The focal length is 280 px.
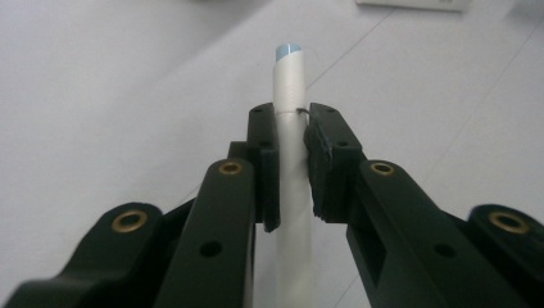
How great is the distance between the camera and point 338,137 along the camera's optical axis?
8.7 cm

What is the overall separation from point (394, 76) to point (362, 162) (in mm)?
138

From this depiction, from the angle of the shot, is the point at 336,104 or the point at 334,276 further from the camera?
the point at 336,104

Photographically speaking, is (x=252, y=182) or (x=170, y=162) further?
(x=170, y=162)

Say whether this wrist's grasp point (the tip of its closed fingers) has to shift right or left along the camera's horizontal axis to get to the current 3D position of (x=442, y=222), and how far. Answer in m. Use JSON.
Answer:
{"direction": "right", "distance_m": 0.032}

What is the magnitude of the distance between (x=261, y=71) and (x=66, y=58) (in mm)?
127

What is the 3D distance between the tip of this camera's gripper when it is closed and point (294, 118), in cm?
1.1

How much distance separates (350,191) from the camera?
8.6 cm

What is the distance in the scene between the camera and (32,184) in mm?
147

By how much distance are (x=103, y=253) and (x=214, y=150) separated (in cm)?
11.0

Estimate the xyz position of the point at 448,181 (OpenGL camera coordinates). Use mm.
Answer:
(105, -16, -165)

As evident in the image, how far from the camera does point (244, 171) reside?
7.8 centimetres

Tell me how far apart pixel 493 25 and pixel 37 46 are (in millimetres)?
334

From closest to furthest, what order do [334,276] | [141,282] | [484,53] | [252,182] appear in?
[141,282], [252,182], [334,276], [484,53]

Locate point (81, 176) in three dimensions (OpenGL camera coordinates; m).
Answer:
(-0.104, -0.012, -0.150)

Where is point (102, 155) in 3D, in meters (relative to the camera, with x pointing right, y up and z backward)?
(-0.096, -0.001, -0.156)

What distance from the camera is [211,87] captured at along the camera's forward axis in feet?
0.58

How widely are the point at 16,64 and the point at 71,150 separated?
75 millimetres

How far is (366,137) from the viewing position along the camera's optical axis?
0.565 feet

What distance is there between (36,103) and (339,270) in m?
0.20

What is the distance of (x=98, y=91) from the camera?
17.1 centimetres

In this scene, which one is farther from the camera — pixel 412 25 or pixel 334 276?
pixel 412 25

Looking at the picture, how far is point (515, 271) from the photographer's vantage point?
0.05 m

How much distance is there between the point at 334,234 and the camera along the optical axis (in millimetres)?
148

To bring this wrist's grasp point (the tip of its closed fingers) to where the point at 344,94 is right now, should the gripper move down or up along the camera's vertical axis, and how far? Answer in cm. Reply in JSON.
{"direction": "up", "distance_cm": 3.5}

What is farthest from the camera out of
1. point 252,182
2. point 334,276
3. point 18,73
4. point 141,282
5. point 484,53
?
point 484,53

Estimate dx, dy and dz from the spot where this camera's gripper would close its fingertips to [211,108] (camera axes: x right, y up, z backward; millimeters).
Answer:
(-42, 24, -65)
